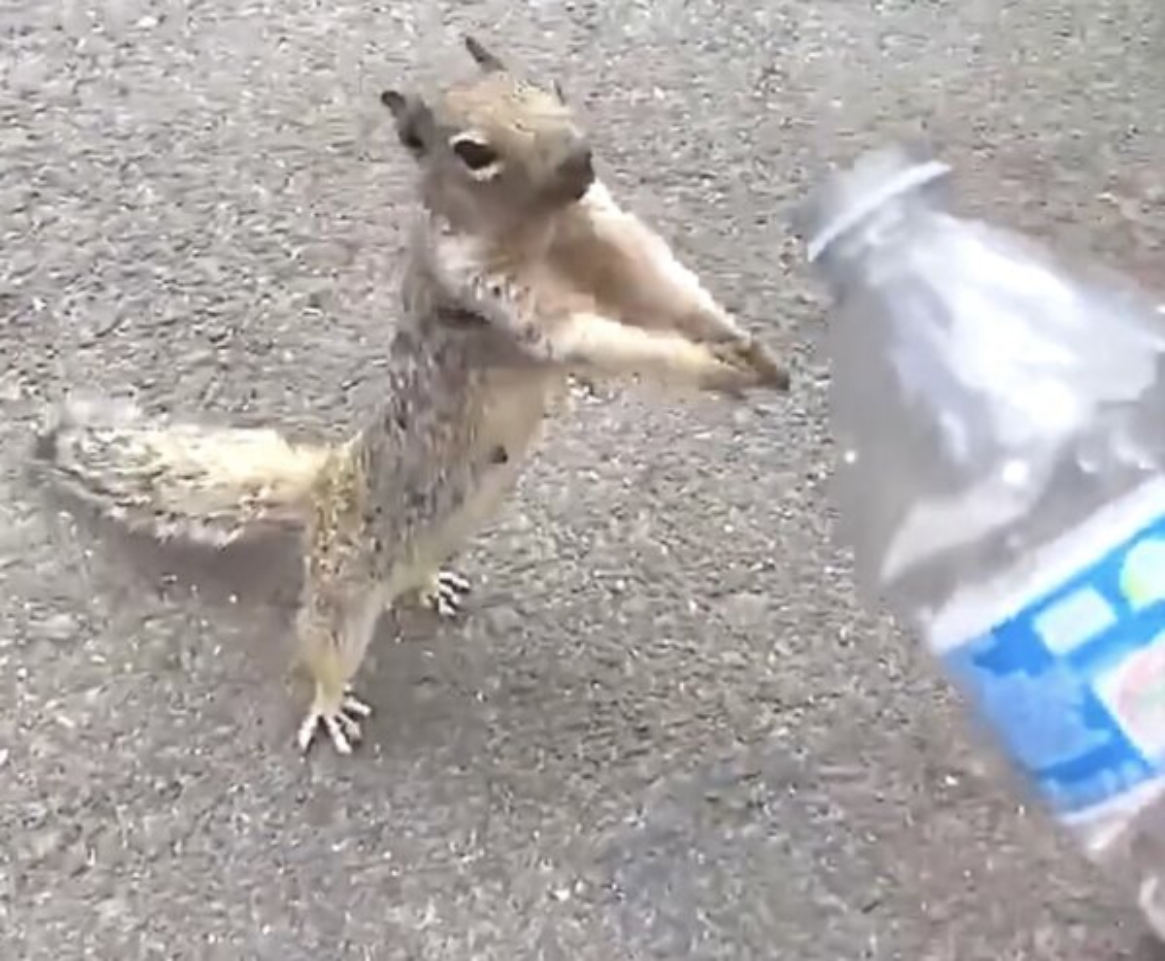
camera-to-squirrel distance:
0.870 meters
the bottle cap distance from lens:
0.777 meters
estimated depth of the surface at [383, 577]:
0.893 meters
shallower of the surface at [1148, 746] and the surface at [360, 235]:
the surface at [1148, 746]
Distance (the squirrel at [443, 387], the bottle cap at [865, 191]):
0.139 meters
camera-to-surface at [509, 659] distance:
0.942 meters
